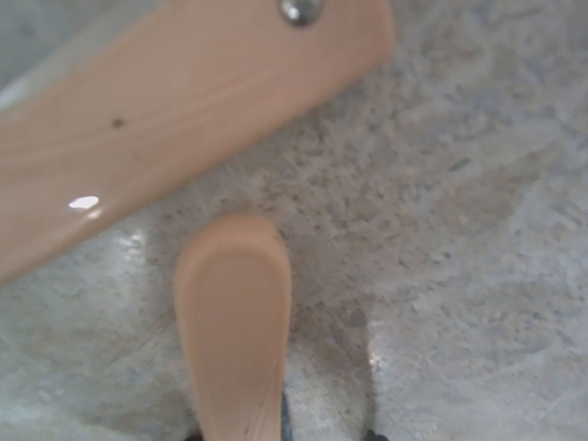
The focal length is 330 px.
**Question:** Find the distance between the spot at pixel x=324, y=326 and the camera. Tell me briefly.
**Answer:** Looking through the camera, the spot at pixel x=324, y=326 is about 7.5 cm away.

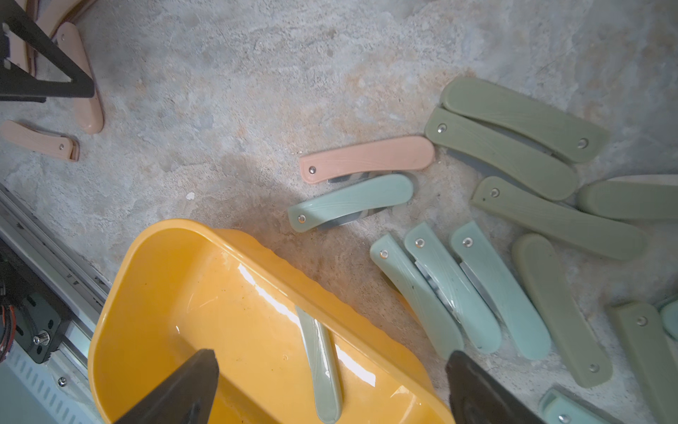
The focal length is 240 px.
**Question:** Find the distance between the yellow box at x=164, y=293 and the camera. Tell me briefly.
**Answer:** Looking through the camera, the yellow box at x=164, y=293 is about 20.3 cm away.

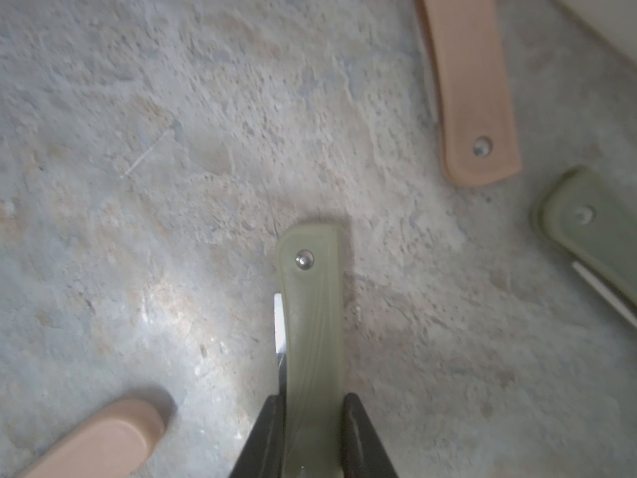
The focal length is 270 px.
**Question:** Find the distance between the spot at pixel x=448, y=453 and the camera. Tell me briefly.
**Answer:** Looking through the camera, the spot at pixel x=448, y=453 is about 10.2 cm away.

